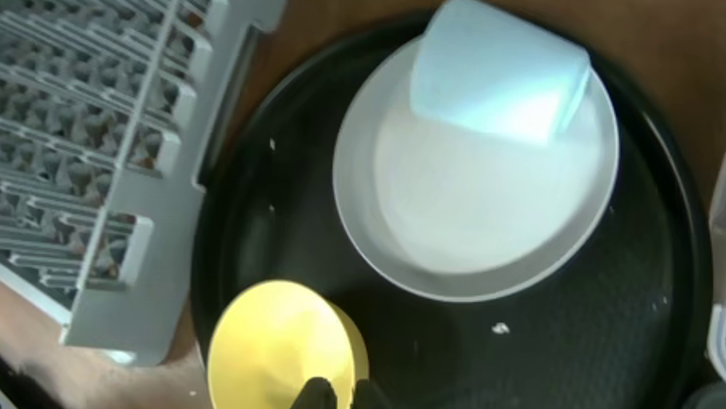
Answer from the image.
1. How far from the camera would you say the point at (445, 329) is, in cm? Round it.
35 centimetres
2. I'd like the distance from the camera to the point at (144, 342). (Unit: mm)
432 millimetres
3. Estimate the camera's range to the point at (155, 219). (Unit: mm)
413 millimetres
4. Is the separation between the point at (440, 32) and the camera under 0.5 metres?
yes
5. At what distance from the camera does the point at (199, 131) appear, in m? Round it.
0.43 metres
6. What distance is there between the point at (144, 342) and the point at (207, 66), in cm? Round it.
24 centimetres
